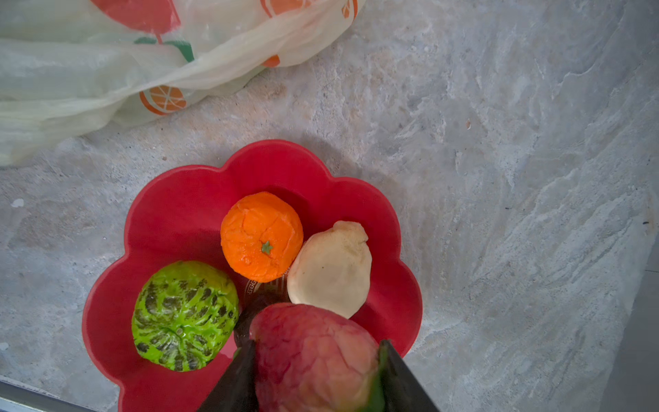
### Ignoring the half of the frame that the part of the red flower plate at 178,199 is missing from, which half remains to look at, left or right?
left

### If the cream bulb were spun around to face directly toward the green ball, which side of the picture would it be facing, left or right?
left

### Want the green ball farther from the image centre? Push it from which side, left or right?
right

